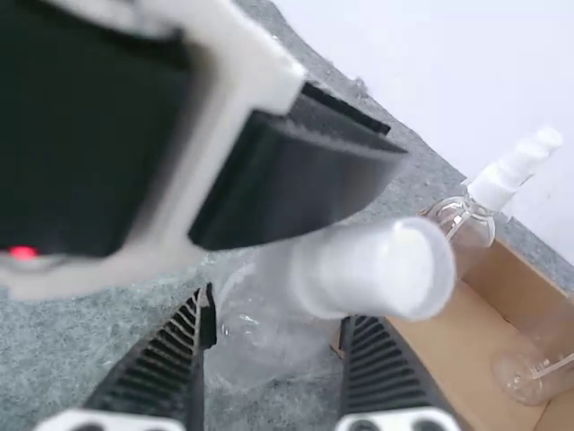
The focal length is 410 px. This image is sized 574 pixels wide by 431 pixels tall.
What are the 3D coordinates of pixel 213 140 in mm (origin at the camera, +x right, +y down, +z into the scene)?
(-11, -11, 61)

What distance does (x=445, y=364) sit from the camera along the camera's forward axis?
0.938 feet

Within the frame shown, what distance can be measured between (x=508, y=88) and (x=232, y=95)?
44.1 cm

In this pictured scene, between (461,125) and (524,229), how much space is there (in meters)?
0.134

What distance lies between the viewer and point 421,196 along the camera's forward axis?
1.392ft

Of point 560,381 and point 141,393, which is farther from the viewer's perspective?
point 560,381

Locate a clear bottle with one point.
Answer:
(260, 332)

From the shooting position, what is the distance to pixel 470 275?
0.347m

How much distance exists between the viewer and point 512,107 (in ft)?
1.368

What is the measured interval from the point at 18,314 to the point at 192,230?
0.216 metres

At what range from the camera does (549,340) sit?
281mm

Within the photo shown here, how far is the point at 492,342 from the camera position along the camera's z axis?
31.0 centimetres

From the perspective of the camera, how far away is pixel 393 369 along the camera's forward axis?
0.295 feet

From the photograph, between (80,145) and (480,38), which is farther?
(480,38)

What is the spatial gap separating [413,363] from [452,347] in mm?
235

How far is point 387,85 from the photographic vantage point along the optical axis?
513 mm

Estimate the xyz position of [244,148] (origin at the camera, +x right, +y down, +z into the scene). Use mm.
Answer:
(-6, -10, 62)

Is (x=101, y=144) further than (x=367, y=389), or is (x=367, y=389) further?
(x=367, y=389)
